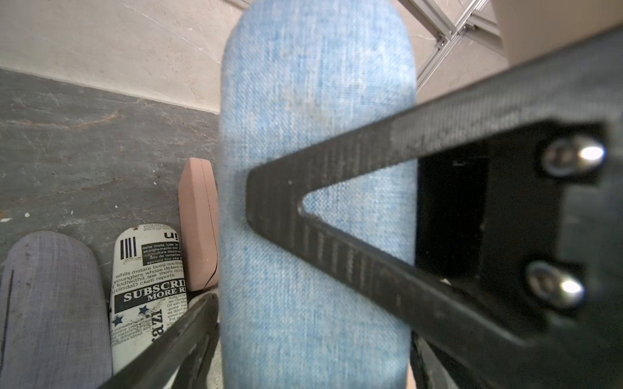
**Please find the distance between the light-blue denim case seen at [313, 100] and the gripper's fingertips. Use centimetres. Leave out the unit.**
8.1

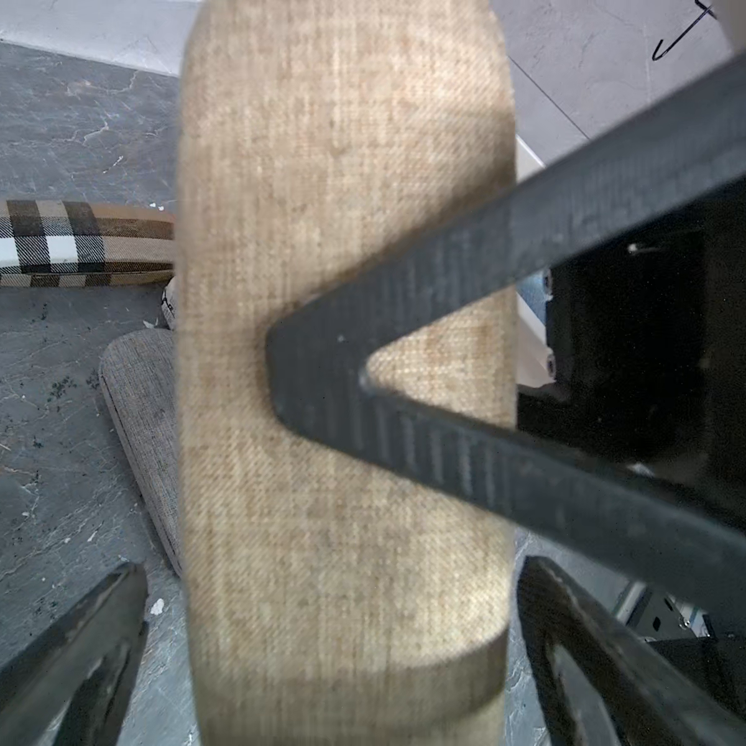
**Please find the distance between the tan case seen at [337, 547] and the gripper's fingertips. Use centimetres. Leave out the unit.**
3.4

